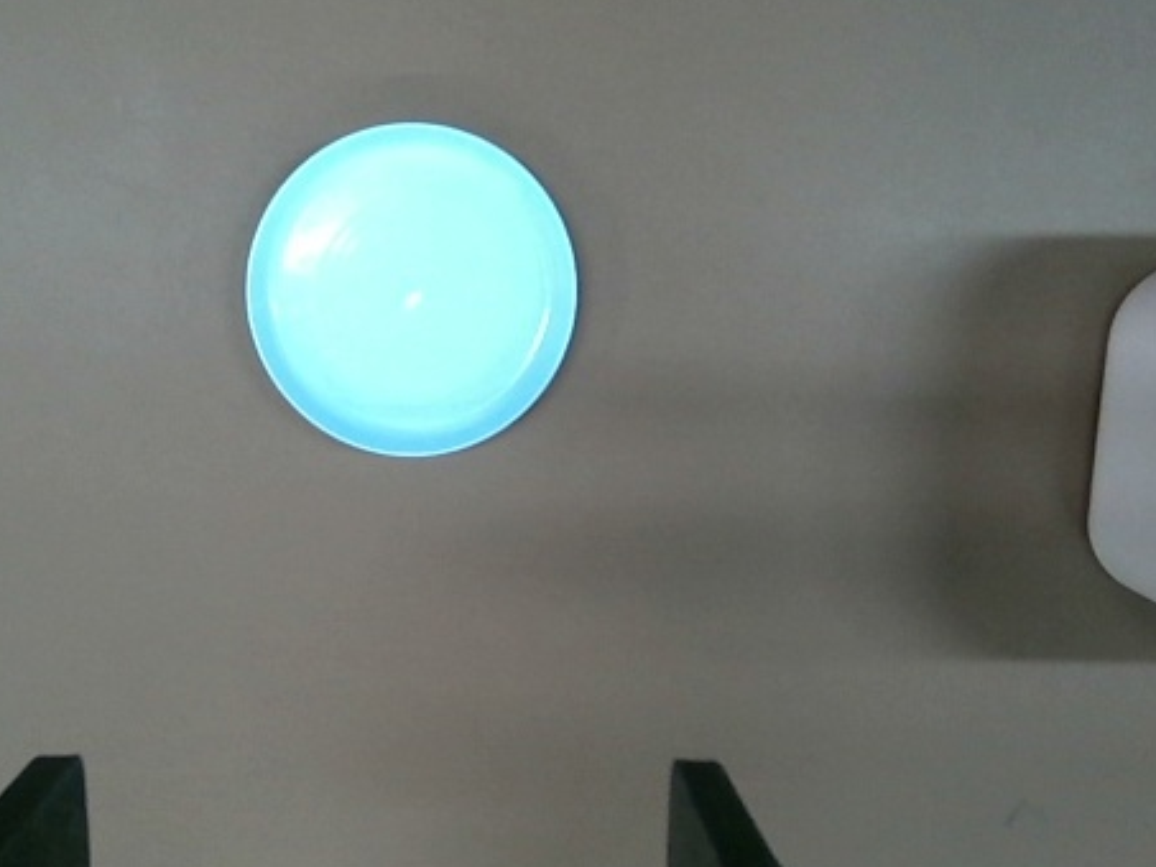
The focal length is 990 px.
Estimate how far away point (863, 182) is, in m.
0.57
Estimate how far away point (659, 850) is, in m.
0.63
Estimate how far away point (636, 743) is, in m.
0.62
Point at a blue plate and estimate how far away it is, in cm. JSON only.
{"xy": [412, 291], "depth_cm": 56.6}
